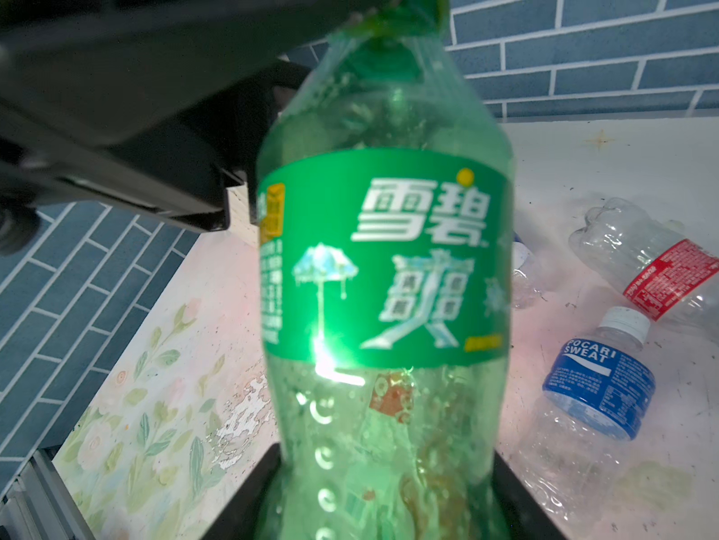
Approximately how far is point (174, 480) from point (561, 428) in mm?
461

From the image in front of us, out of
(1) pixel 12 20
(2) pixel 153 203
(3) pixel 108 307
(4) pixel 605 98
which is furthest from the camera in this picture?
(3) pixel 108 307

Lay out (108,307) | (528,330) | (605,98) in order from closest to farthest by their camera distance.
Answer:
(528,330), (605,98), (108,307)

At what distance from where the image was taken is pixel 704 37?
0.30 m

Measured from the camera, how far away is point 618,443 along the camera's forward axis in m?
0.23

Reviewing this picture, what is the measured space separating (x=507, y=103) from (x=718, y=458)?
448 mm

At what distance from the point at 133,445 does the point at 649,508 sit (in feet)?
2.00

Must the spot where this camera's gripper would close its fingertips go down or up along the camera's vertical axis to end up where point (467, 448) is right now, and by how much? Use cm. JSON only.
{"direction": "up", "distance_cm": 1.9}

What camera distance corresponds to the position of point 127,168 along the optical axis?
73mm

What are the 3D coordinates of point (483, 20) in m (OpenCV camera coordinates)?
(0.158, -0.295, 0.389)

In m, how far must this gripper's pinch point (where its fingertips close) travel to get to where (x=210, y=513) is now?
0.38

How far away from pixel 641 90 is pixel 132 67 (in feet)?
1.74

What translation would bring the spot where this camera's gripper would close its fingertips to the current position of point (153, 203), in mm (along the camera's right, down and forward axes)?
(-66, -73, 4)

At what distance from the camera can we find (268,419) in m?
0.38

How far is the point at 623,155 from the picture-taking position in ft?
1.14

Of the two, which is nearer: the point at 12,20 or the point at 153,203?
the point at 12,20

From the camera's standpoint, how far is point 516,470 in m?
0.25

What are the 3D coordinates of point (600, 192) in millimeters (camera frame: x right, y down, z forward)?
(277, -83, 338)

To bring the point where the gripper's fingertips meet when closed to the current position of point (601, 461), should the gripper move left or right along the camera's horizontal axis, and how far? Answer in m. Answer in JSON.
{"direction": "right", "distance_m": 0.194}

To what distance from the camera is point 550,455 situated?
247mm

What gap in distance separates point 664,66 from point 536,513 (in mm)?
496

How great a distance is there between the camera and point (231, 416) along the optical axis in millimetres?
407

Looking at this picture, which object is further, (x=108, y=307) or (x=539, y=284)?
(x=108, y=307)

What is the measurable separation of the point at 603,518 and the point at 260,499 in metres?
0.29

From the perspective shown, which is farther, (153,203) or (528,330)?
(528,330)

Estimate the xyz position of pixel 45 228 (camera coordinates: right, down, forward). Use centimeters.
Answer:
(-49.5, -6.0, 51.2)

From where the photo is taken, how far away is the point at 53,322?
537 mm
